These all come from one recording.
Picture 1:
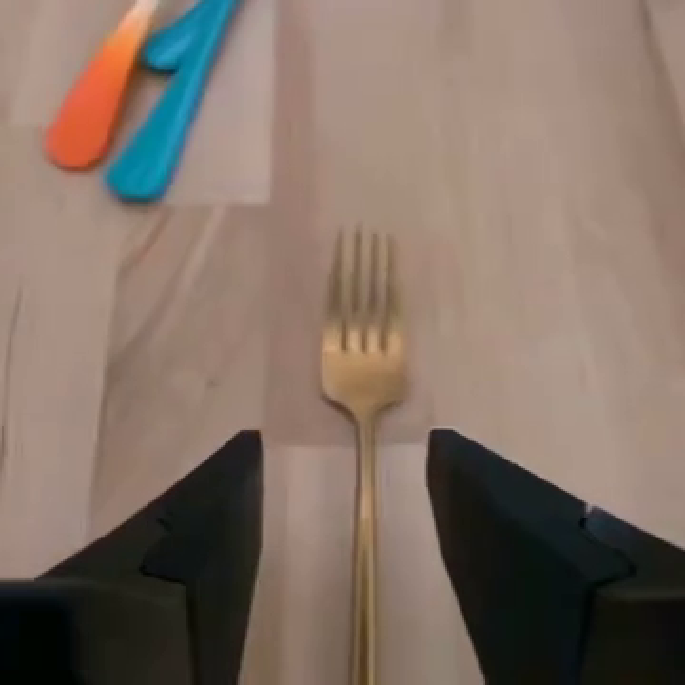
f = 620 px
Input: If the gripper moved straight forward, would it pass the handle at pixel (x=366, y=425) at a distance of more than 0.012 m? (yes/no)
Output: Yes
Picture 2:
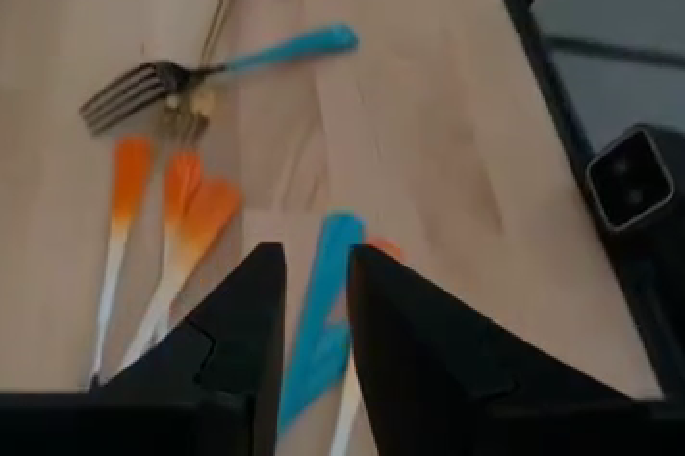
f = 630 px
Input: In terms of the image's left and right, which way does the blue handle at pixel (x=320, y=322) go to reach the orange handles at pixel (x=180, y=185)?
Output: Left
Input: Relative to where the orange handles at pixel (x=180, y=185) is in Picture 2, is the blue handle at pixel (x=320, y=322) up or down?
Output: Down
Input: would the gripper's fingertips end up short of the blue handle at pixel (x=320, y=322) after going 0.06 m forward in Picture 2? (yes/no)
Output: Yes
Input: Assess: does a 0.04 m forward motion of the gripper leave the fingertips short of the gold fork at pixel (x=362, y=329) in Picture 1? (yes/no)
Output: Yes
